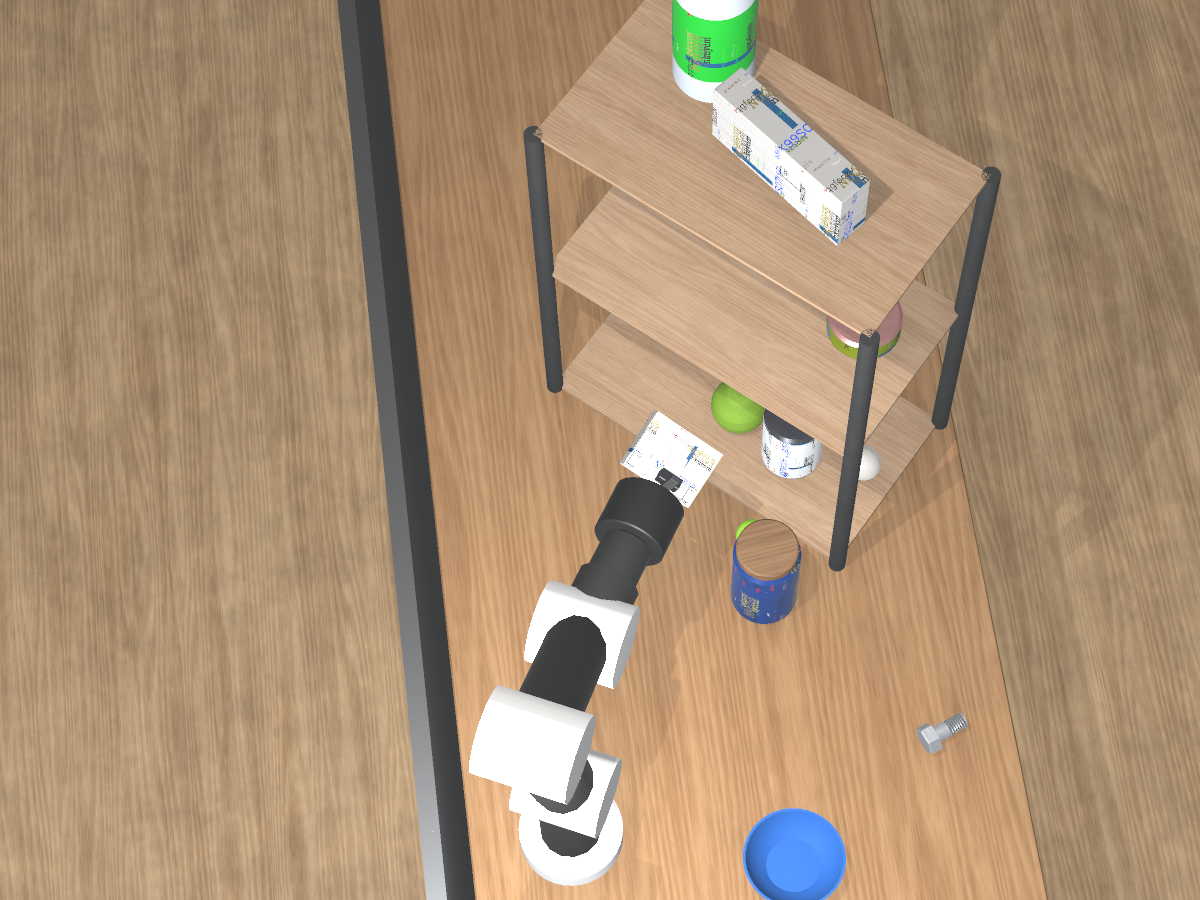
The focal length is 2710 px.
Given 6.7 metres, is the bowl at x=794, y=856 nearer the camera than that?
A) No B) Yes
B)

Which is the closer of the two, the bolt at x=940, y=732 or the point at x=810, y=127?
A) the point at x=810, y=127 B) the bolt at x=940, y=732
A)

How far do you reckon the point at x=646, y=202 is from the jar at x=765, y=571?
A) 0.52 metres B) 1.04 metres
A)

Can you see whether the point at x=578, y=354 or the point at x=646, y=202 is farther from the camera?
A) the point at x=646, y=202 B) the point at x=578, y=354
B)

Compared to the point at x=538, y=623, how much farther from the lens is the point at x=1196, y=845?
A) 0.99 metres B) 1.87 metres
A)

